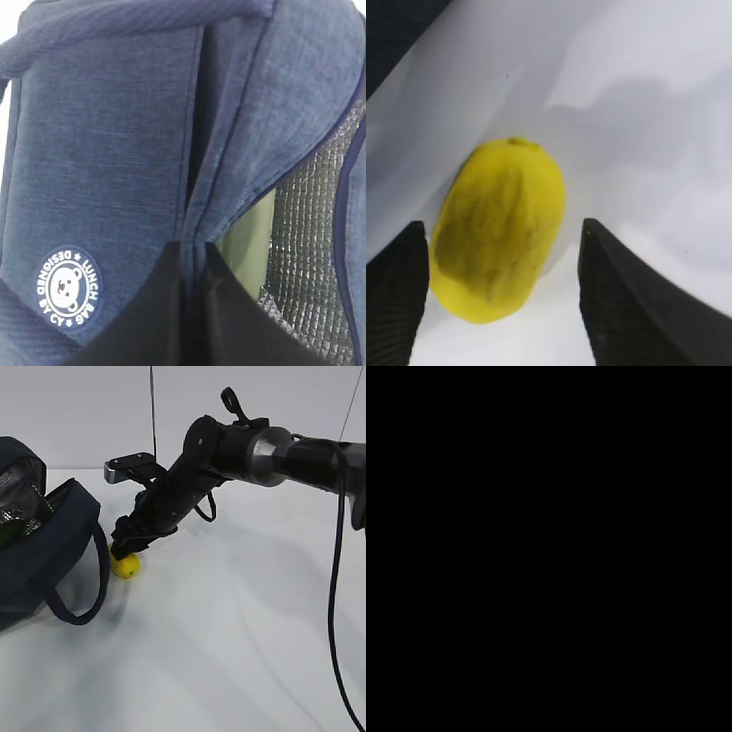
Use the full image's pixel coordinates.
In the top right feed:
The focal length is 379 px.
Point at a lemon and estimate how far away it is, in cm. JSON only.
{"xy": [500, 226], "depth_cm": 11.9}
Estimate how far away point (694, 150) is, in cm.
15.0
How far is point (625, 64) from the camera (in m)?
0.16
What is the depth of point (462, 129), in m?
0.18
